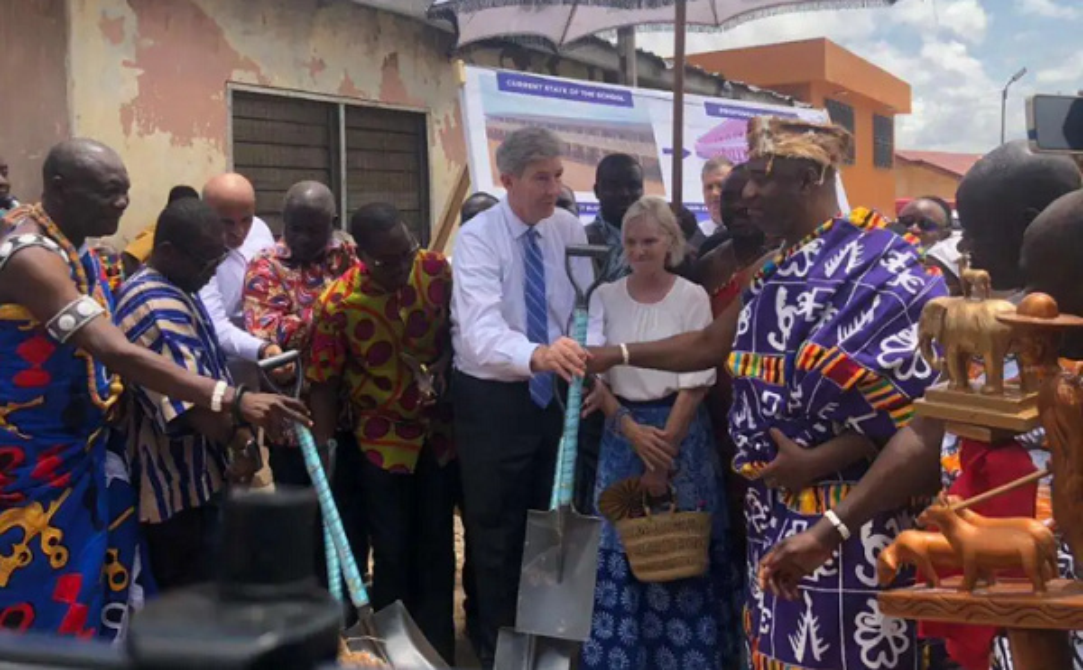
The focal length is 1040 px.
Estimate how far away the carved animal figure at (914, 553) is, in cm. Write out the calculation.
Opposite edges: (877, 561), (958, 561)
True span ≈ 10.0 cm
Span in pixels = 958 − 877 = 81 px
Depth = focal length × true span / span in pixels = 1040 × 10.0 / 81 = 128.4 cm
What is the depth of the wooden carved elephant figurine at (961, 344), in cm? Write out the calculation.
Opposite edges: (919, 340), (1013, 340)
True span ≈ 12.6 cm
Span in pixels = 1013 − 919 = 94 px
Depth = focal length × true span / span in pixels = 1040 × 12.6 / 94 = 139.4 cm
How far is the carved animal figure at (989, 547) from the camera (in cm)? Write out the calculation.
Opposite edges: (925, 522), (1055, 543)
True span ≈ 15.4 cm
Span in pixels = √((1055 − 925)² + (543 − 522)²) = 132 px
Depth = focal length × true span / span in pixels = 1040 × 15.4 / 132 = 121.3 cm
